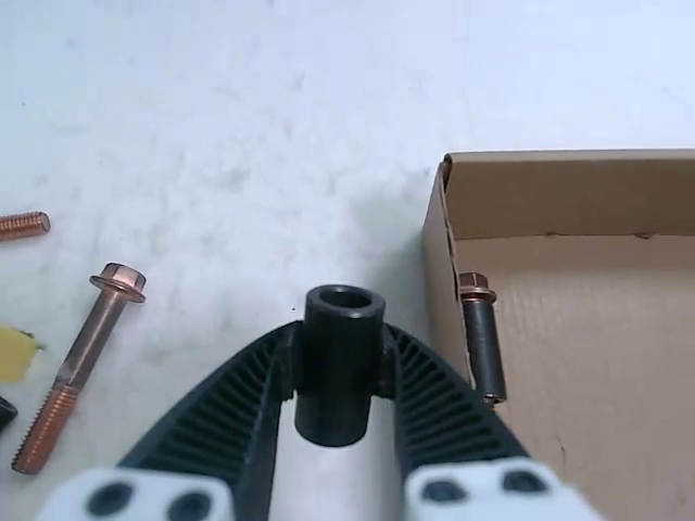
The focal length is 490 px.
Question: If you stretched a string from the black sleeve at column 342, row 375 straight to the point at column 227, row 144, how long would it be? Tell me briefly.
Answer: Best guess: 15.0 cm.

Question: checking depth order, the black sleeve at column 342, row 375 or the point at column 238, row 113 nearer the camera? Tell me briefly.
Answer: Closer: the black sleeve at column 342, row 375

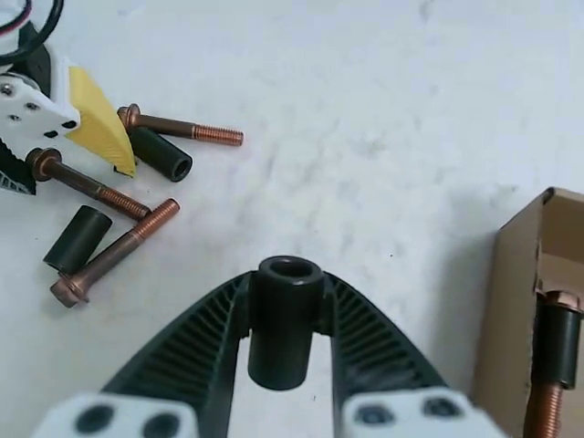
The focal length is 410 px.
Question: If you stretched a string from the cardboard box at column 520, row 301 straight to the point at column 361, row 215, how long would it be? Tell me briefly.
Answer: Best guess: 9.2 cm.

Question: checking depth order, the point at column 361, row 215 or the cardboard box at column 520, row 301 nearer the camera? Tell me briefly.
Answer: Closer: the cardboard box at column 520, row 301

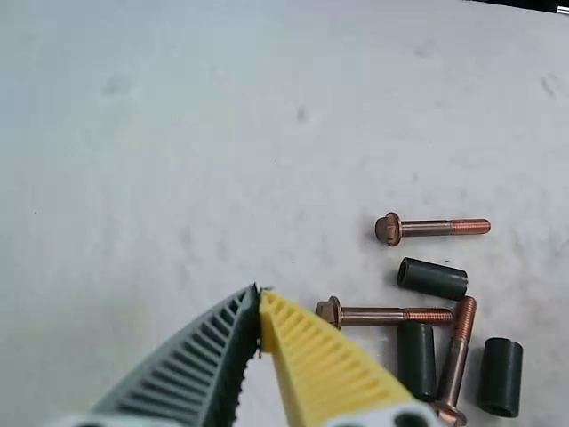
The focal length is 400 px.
Question: If you stretched a string from the point at column 154, row 248 straight to the counter at column 179, row 134, how long would it be? Tell me briefly.
Answer: Best guess: 10.0 cm.

Question: checking depth order, the point at column 529, row 410 or the counter at column 179, row 134 nearer the camera? Tell me briefly.
Answer: Closer: the point at column 529, row 410

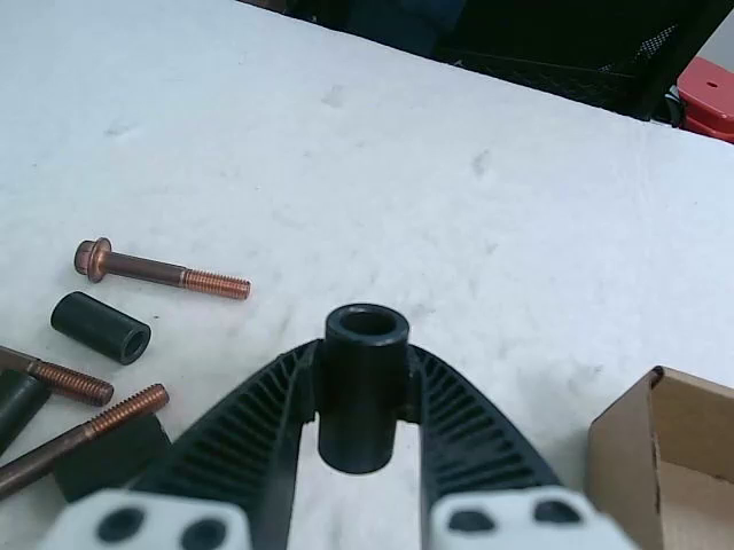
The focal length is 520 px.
Question: If you stretched a string from the point at column 49, row 36 straight to the sleeve at column 365, row 401, how long would it be? Tell me briefly.
Answer: Best guess: 41.6 cm.

Question: checking depth order, the sleeve at column 365, row 401 or the point at column 49, row 36 nearer the camera? Tell me briefly.
Answer: Closer: the sleeve at column 365, row 401

